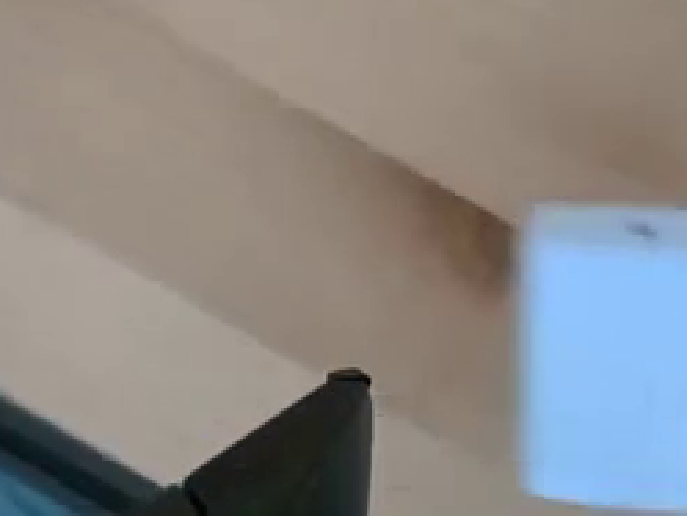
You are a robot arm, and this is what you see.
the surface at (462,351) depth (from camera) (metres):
0.169
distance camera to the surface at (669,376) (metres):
0.132
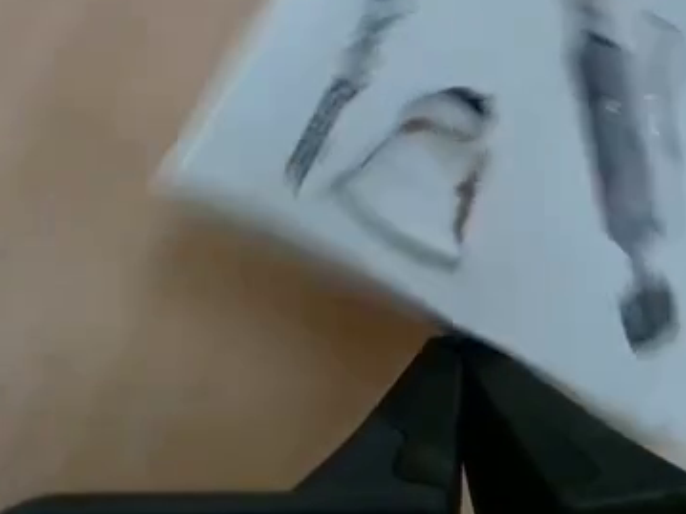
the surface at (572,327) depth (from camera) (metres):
0.101
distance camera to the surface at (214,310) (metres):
0.108
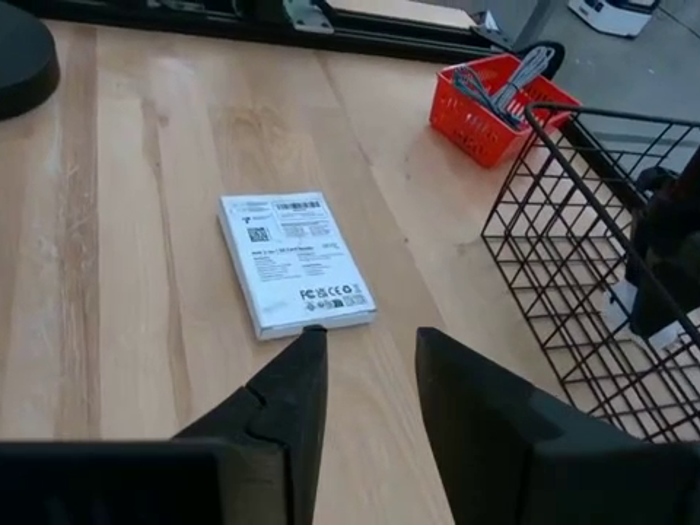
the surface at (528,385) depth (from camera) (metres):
0.077
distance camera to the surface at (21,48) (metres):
0.371
